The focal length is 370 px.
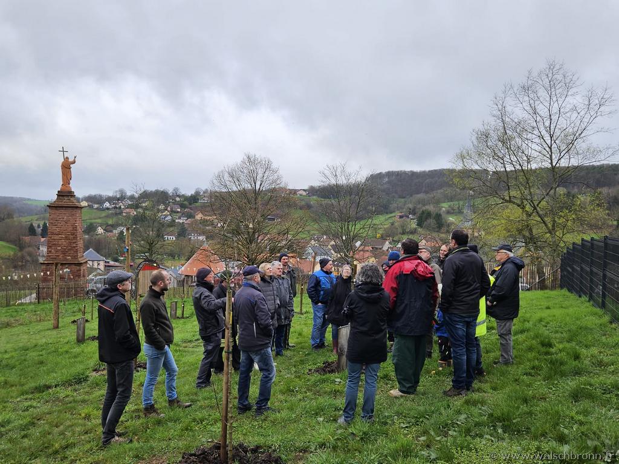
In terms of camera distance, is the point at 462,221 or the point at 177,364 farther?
the point at 462,221

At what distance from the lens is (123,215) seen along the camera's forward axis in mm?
36062

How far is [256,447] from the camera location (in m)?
3.65

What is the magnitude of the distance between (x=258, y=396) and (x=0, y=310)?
67.4ft

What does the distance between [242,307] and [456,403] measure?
2721 mm

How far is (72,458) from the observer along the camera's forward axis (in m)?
4.10

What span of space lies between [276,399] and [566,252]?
14087 mm

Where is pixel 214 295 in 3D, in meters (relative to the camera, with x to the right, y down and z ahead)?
(-1.61, 1.07, 6.29)

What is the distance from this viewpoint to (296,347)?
8.16m

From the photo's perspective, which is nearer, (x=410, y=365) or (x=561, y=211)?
(x=410, y=365)

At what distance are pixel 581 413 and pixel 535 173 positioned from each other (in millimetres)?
21595

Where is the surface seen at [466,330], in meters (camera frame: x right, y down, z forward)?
(1.99, 1.25, 4.69)

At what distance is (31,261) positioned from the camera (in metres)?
42.2

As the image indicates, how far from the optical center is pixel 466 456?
3.08 meters

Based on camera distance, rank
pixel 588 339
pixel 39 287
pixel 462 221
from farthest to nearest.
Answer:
pixel 462 221 > pixel 39 287 > pixel 588 339

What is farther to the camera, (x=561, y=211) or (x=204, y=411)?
(x=561, y=211)

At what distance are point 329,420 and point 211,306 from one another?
2.41m

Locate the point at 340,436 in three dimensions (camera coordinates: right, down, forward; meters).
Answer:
(0.31, 2.05, 3.73)

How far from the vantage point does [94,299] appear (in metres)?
21.5

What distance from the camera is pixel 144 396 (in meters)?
4.88

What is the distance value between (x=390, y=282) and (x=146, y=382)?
3448 mm

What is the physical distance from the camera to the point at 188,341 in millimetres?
10070

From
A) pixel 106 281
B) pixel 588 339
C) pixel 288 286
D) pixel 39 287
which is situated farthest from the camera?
pixel 39 287
